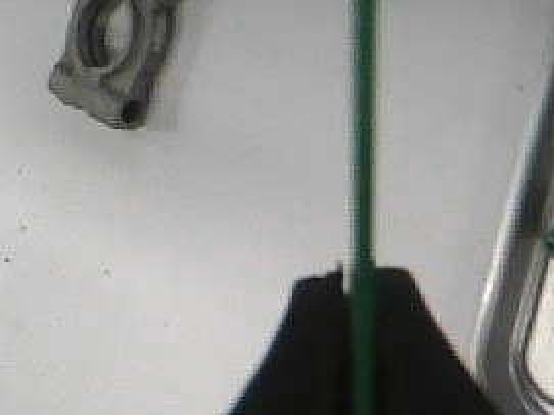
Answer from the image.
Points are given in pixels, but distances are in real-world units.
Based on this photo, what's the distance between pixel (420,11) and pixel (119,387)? approx. 15.4 cm
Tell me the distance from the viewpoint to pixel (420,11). approx. 24.8 cm
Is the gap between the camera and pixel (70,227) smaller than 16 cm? no
